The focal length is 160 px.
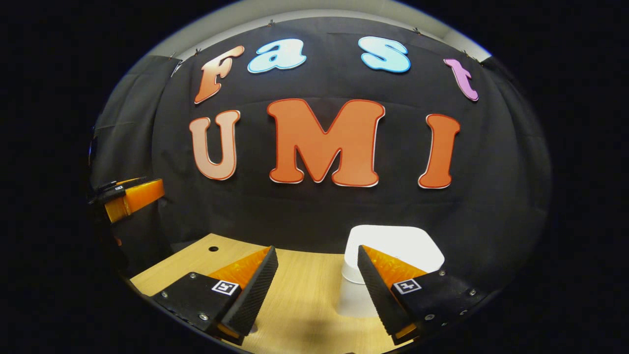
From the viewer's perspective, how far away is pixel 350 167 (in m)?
0.421

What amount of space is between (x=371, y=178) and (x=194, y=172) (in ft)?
2.169

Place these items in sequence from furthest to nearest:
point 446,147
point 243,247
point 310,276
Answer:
point 243,247 > point 310,276 > point 446,147

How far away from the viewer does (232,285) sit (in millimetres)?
63

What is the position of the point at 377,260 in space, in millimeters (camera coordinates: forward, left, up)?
(107, -50, -73)

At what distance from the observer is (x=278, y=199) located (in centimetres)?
48.6

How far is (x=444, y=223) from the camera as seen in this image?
0.424m

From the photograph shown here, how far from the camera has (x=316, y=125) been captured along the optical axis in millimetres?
398

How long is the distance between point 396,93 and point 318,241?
1.969 feet

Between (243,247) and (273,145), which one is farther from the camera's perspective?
(243,247)

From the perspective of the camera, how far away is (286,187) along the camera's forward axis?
0.473 m

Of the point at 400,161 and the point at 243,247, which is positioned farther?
the point at 243,247

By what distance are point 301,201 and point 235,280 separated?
15.88 inches

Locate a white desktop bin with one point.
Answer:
[393, 251]

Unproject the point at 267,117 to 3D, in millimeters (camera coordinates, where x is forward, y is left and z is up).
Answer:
(411, 141, 211)

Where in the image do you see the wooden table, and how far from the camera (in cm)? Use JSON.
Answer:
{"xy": [304, 294], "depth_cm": 36.8}

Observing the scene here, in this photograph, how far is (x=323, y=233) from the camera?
509mm

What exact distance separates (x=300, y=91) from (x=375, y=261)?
45.4 centimetres

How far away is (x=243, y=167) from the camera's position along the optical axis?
0.468m
